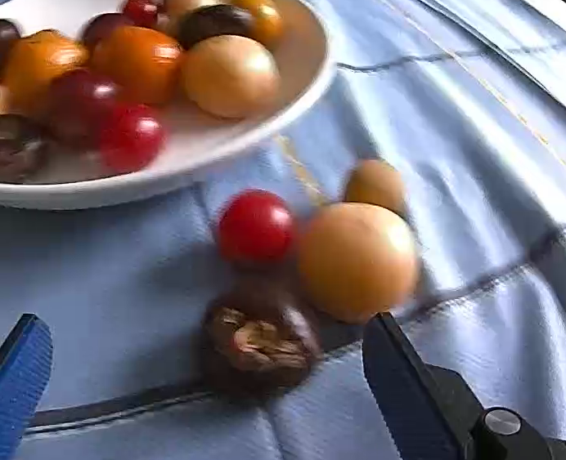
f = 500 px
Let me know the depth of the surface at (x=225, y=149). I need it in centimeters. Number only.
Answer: 19.0
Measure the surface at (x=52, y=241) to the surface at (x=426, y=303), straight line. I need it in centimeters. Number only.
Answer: 15.9
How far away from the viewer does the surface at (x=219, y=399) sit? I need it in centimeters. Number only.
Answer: 16.2
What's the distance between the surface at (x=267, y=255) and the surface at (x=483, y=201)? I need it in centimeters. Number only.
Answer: 11.7
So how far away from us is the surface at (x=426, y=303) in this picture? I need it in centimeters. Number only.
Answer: 19.3
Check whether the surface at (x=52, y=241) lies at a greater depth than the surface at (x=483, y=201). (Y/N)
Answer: N
